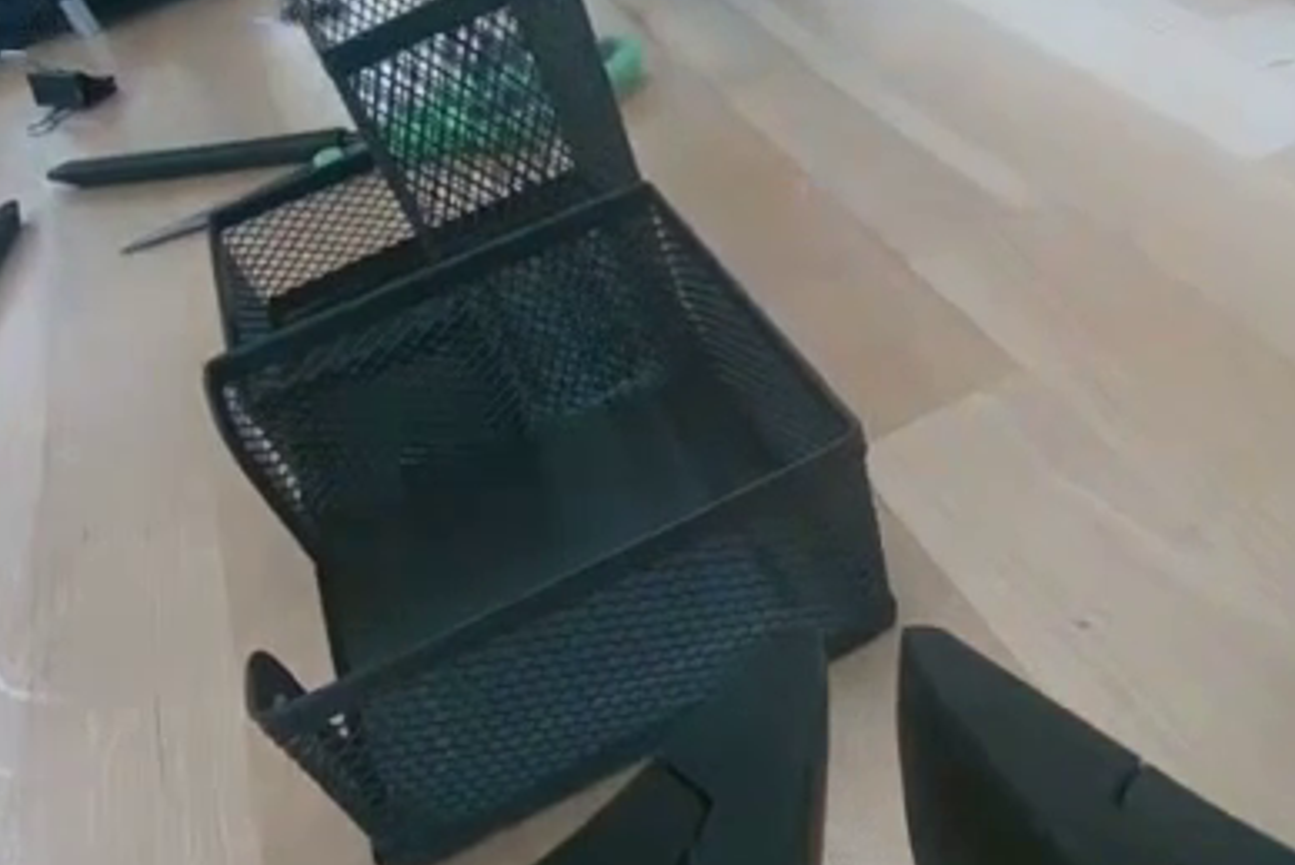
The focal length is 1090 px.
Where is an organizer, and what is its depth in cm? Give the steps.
Location: (452, 38)
Edge pixels: (345, 96), (582, 4)
Apparent size = √((582 − 345)² + (96 − 4)²) = 254 px
Physical size ≈ 5.8 cm
Distance from the camera = focal length × physical size / apparent size = 1090 × 5.8 / 254 = 24.9 cm
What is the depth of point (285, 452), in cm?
24.1
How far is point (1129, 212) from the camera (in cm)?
29.1
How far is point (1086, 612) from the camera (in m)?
0.21
